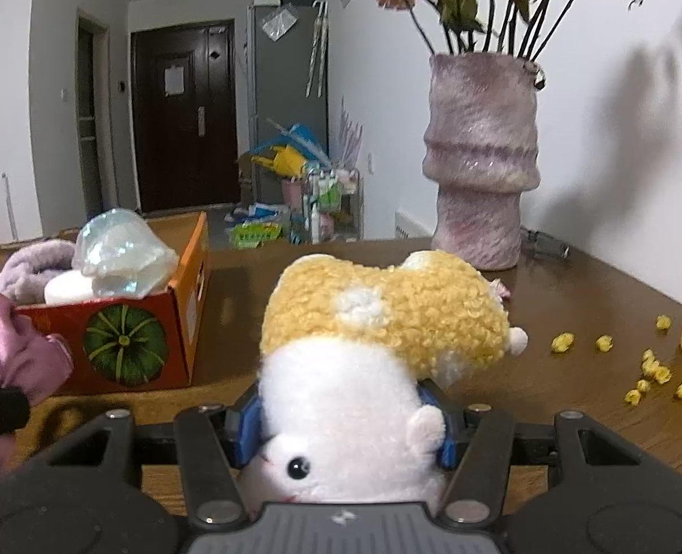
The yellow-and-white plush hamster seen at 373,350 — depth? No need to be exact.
~12 centimetres
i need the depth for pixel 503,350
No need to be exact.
~15 centimetres
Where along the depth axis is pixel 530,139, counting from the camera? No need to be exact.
~41 centimetres
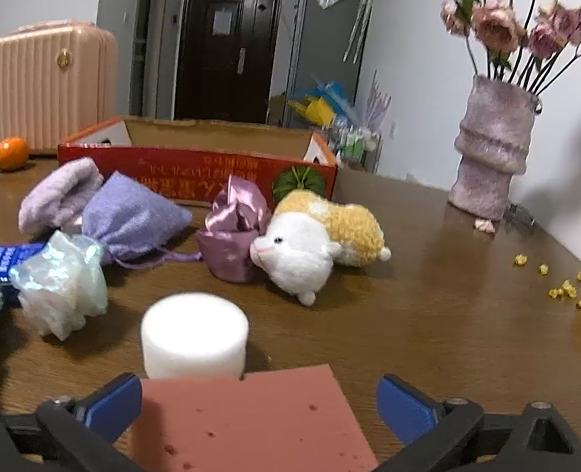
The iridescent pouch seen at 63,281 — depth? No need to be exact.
~19 centimetres
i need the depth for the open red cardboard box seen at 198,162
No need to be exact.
~41 centimetres
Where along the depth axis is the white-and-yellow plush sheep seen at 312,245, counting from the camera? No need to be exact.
~29 centimetres
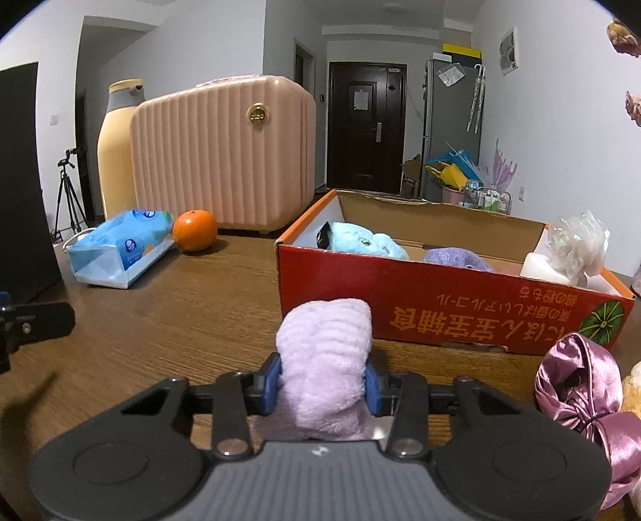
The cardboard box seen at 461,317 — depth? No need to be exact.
~20 centimetres
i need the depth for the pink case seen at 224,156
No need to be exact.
~38 centimetres
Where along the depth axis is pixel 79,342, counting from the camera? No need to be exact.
~21 centimetres
